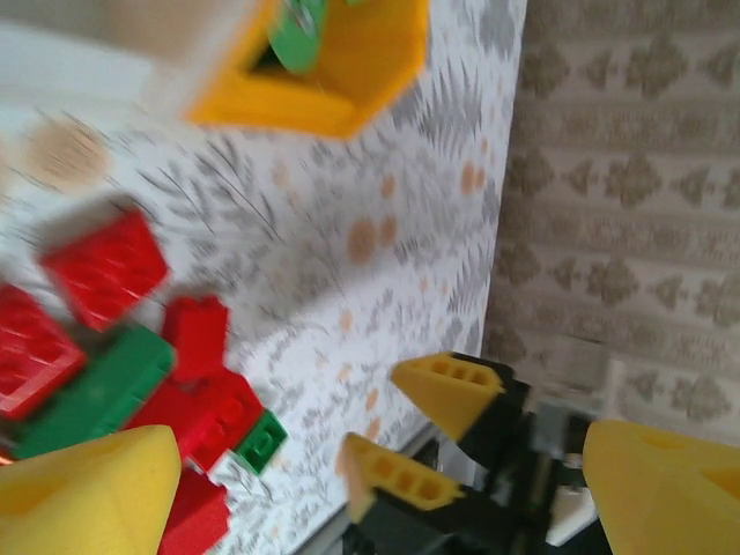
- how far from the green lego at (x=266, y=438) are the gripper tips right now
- About 8.4 inches.
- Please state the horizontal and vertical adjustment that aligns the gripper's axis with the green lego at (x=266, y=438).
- 2.8 inches left / 5.7 inches down.
